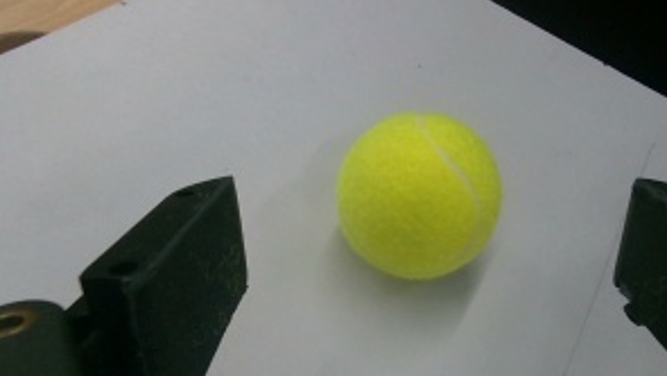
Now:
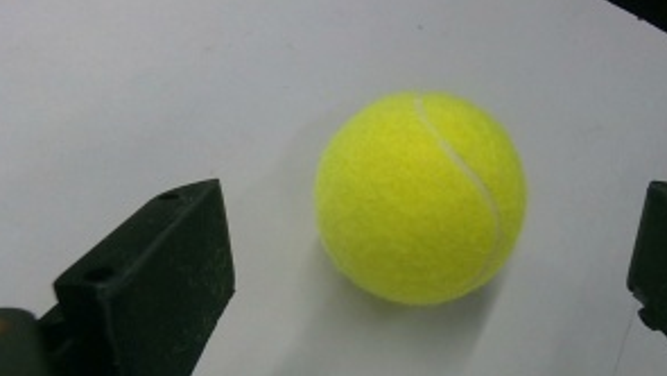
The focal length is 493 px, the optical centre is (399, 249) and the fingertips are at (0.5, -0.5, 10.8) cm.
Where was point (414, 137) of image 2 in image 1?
[416, 143]
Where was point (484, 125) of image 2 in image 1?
[469, 137]
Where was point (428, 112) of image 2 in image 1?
[427, 125]
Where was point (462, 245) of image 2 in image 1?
[451, 225]
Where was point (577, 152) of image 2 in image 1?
[550, 171]
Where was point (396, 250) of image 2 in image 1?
[401, 228]
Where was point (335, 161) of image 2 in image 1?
[356, 162]
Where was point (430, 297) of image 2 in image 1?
[427, 270]
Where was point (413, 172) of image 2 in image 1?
[415, 168]
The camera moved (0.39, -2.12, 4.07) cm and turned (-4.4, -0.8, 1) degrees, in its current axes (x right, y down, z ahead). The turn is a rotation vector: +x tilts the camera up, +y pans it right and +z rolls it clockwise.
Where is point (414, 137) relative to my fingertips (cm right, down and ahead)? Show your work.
In image 1: (416, 143)
Lens distortion: small
With the camera's turn undone = (416, 143) rotated by (4.4, 0.8, -1) degrees = (421, 102)
Parallax in y = 102 - 137 = -35 px
Pixels from centre = 102 - 249 = -147 px
Depth = (focal length · move down - pixels from centre · move ahead) / parallax = (493 · (-2.12) - (-147) · 4.07) / (-35) = (-1045.16 - (-598.29)) / (-35) = -446.87 / (-35) = 12.8 cm
Right of the camera = (x - centre x) · depth / focal length = (414 - 399) · 12.8 / 493 = 0.4 cm
Down from the camera = (y - centre y) · depth / focal length = (137 - 249) · 12.8 / 493 = -2.9 cm
From the fingertips = (right, down, depth) - fingertips = (0.4, -2.9, 12.8) - (0.5, -0.5, 10.8) = (-0.1, -2.4, 2.0) cm
Between the fingers? no
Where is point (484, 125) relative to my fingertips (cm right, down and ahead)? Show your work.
In image 1: (469, 137)
Lens distortion: small
With the camera's turn undone = (469, 137) rotated by (4.4, 0.8, -1) degrees = (475, 95)
Parallax in y = 95 - 125 = -30 px
Pixels from centre = 95 - 249 = -154 px
Depth = (focal length · move down - pixels from centre · move ahead) / parallax = (493 · (-2.12) - (-154) · 4.07) / (-30) = (-1045.16 - (-626.78)) / (-30) = -418.38 / (-30) = 13.9 cm
Right of the camera = (x - centre x) · depth / focal length = (484 - 399) · 13.9 / 493 = 2.4 cm
Down from the camera = (y - centre y) · depth / focal length = (125 - 249) · 13.9 / 493 = -3.5 cm
From the fingertips = (right, down, depth) - fingertips = (2.4, -3.5, 13.9) - (0.5, -0.5, 10.8) = (1.9, -3.0, 3.1) cm
Between the fingers? no
